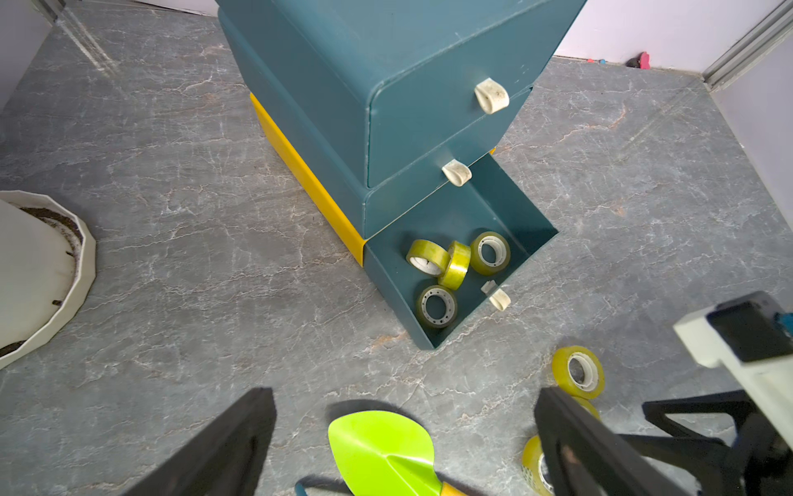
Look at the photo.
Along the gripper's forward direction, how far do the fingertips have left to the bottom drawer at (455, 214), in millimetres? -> 273 mm
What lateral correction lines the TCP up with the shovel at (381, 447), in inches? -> 0.7 in to the left
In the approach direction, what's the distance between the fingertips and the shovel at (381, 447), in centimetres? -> 8.6 cm
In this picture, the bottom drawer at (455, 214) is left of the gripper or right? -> right
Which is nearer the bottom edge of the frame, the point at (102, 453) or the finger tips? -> the point at (102, 453)
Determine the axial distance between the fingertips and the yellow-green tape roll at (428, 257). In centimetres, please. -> 18.8 cm
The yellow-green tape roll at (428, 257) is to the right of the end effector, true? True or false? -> true
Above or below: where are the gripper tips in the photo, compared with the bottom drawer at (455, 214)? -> below
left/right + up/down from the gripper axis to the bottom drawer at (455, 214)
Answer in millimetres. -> 72 mm to the right and 42 mm down
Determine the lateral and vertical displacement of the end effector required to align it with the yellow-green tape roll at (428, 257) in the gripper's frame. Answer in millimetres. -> 29 mm to the right and 53 mm down
